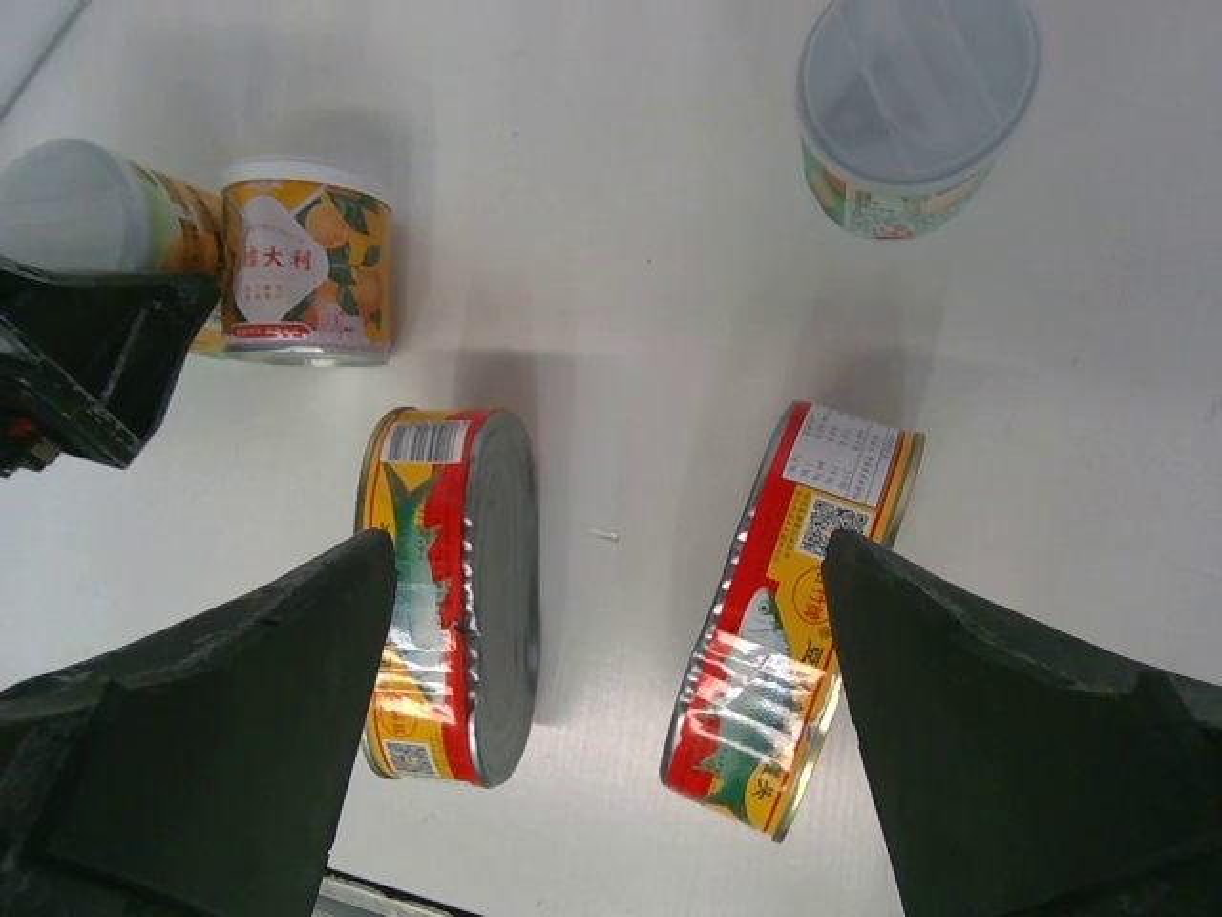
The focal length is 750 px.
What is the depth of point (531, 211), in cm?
32.0
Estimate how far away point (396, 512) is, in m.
0.261
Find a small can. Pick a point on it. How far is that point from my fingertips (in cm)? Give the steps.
Where the fingertips would meet: pixel (607, 542), depth: about 14.9 cm
Small can: pixel (308, 224), depth: about 28.3 cm
Forward = object depth - fingertip depth = 28.3 - 14.9 = 13.4 cm
Right of the fingertips: about -11.6 cm
Down from the fingertips: about -10.6 cm
Straight-line distance = sqrt(forward^2 + right^2 + down^2) = sqrt(13.4^2 + (-11.6)^2 + (-10.6)^2) = 20.7 cm
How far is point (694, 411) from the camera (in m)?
0.302
